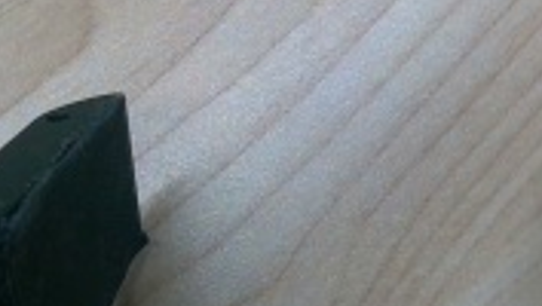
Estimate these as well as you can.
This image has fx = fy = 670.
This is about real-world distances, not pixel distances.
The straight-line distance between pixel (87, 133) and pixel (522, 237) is 0.07m.
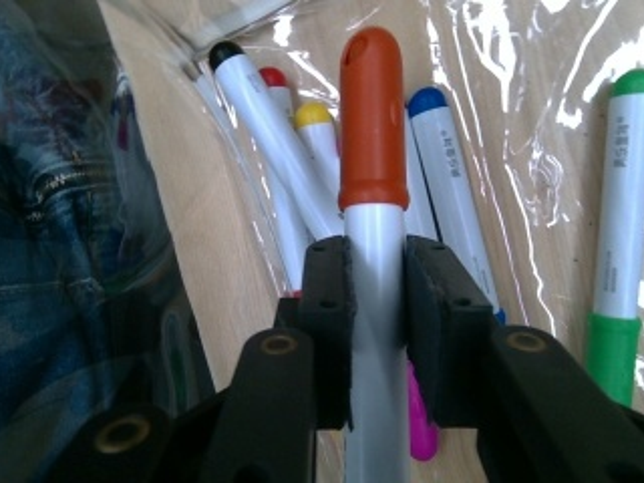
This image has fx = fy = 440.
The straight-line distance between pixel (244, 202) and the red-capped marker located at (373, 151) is 0.10m.
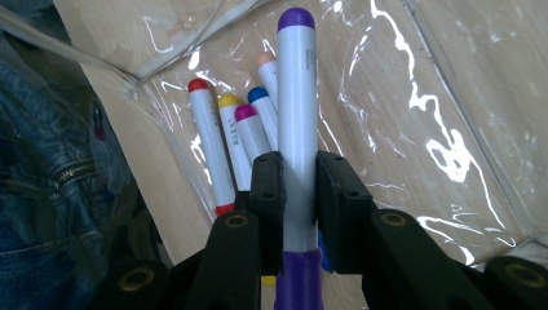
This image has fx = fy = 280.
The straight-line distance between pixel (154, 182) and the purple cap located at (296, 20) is 0.16m.
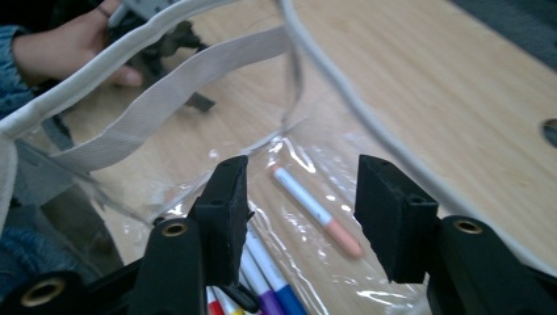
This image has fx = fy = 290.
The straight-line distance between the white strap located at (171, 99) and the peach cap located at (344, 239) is 0.22m.
